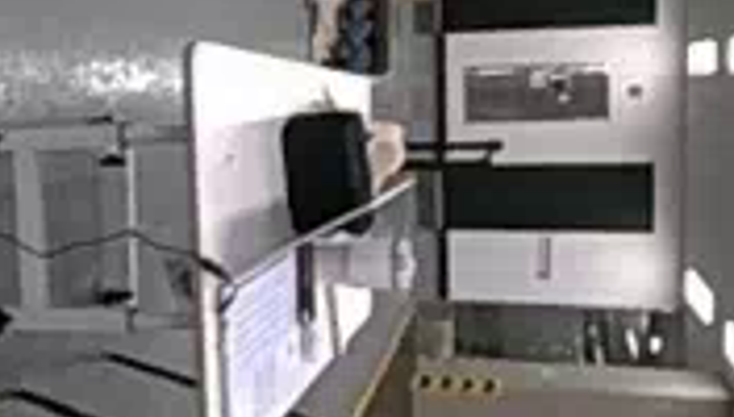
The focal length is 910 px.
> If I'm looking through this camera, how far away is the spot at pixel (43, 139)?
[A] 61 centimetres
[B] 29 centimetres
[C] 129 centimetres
[C] 129 centimetres
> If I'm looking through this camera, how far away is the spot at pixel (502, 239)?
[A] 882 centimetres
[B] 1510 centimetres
[A] 882 centimetres
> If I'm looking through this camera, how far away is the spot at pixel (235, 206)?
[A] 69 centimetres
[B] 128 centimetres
[B] 128 centimetres
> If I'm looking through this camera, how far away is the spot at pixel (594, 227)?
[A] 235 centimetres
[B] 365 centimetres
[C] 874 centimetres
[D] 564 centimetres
[C] 874 centimetres
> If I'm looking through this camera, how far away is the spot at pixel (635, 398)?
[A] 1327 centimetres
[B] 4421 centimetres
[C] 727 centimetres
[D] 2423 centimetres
[C] 727 centimetres
